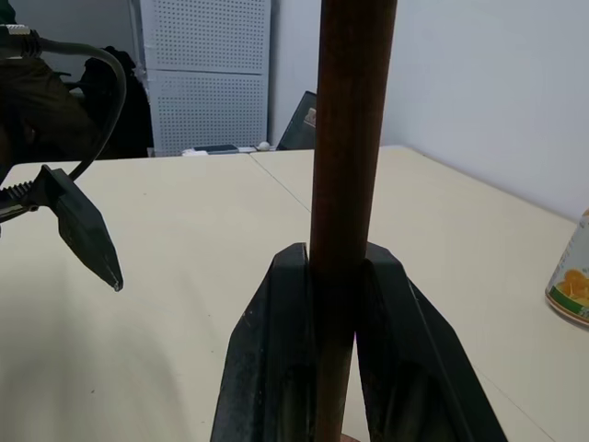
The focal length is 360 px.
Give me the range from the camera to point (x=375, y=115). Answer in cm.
Depth: 6.8 centimeters.
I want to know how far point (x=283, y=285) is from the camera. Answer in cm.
Depth: 7.2 centimeters.
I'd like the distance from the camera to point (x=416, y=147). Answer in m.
Maybe 0.833 meters.
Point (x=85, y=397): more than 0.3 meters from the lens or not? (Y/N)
N
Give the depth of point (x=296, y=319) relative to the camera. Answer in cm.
6.5 centimeters, roughly.
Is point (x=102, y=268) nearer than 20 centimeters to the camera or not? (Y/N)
Y
